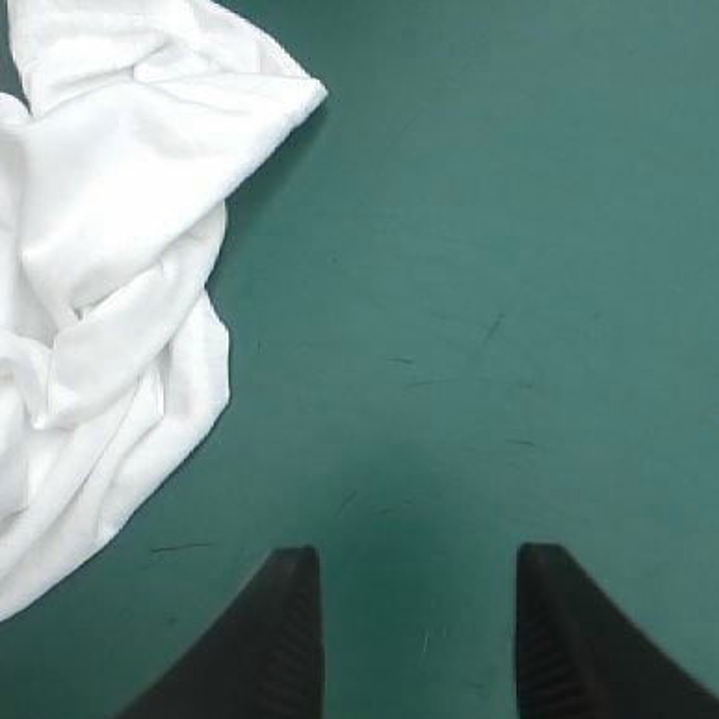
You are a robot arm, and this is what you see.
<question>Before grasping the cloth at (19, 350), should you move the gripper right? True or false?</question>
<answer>False</answer>
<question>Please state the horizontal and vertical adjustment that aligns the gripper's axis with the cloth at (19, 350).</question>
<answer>It's 5.0 in left and 1.1 in down.</answer>
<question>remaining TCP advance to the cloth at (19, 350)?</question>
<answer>The cloth at (19, 350): 7.2 in.</answer>
